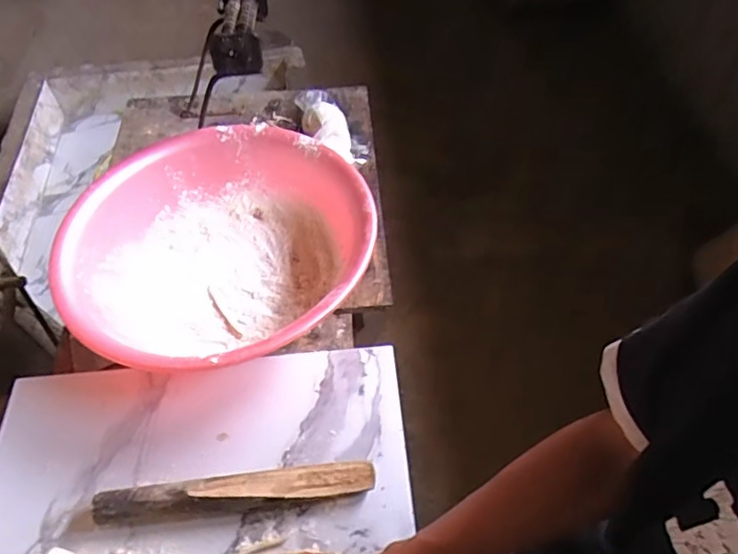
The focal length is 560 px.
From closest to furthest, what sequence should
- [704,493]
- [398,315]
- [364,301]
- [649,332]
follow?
1. [704,493]
2. [649,332]
3. [364,301]
4. [398,315]

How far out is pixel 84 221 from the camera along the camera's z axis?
76.2cm

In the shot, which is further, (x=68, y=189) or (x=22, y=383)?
(x=68, y=189)

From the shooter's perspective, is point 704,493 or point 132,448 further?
point 132,448

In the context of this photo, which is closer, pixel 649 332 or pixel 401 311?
pixel 649 332

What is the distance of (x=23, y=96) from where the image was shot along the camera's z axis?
2.10m

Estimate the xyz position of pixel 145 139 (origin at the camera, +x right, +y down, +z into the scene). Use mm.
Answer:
(-411, -254, 1021)

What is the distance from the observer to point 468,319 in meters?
2.05

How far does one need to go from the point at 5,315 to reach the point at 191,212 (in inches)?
21.16

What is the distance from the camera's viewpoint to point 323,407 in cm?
69.7

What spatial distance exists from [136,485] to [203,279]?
0.983 ft

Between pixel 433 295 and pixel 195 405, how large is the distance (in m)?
1.38

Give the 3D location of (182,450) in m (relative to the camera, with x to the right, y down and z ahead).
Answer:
(-0.224, 0.209, 0.667)

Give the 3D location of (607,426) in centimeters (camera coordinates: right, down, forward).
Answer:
(18.3, 11.5, 42.6)

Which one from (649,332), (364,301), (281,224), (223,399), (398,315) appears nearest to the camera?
(649,332)

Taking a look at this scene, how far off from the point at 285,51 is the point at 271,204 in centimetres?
151.8

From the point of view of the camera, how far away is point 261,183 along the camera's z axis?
892 millimetres

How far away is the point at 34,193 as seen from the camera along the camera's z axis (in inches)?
79.68

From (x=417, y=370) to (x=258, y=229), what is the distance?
0.90m

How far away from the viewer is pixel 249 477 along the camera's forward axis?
0.62 m

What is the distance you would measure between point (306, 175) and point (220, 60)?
201 mm

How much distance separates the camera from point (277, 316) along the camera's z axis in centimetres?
78.5

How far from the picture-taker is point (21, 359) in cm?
112.4
